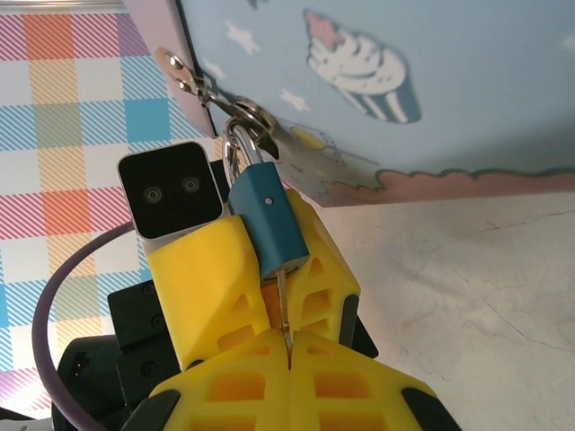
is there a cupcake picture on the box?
yes, there's a cupcake printed on its light blue side.
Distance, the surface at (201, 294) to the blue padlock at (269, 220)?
25 mm
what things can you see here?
padlock, key, latched box, yellow gripper fingers, checkered cloth, purple cable
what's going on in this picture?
a yellow robot gripper is at a key in a blue padlock that hangs from the metal latch of a pastel box.
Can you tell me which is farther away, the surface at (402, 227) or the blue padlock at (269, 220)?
the surface at (402, 227)
